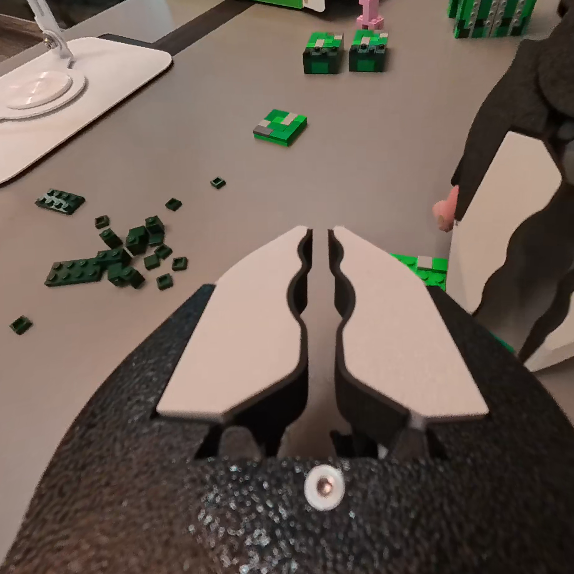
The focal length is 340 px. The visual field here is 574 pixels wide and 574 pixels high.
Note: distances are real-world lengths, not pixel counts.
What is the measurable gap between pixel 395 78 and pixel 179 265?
25.1cm

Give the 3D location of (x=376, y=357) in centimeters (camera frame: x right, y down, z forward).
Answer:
(2.0, 1.5, 7.4)

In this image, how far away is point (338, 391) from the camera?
81mm

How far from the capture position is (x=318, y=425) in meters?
0.156

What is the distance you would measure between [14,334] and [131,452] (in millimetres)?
190

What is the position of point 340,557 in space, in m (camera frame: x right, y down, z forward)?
(0.007, 0.034, 0.046)

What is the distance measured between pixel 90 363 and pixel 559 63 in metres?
0.248

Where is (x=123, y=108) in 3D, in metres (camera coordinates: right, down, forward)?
(-0.152, -0.170, 0.318)

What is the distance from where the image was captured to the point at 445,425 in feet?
0.205

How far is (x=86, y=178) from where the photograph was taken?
271 mm

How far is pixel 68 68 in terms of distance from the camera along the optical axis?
0.354m

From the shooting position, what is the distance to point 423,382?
0.069m

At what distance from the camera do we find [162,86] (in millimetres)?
329

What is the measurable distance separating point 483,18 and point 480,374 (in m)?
0.378

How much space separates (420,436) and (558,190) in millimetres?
118

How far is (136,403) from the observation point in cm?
7.1

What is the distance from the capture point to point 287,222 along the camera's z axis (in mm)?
217

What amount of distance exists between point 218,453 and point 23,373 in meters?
0.181
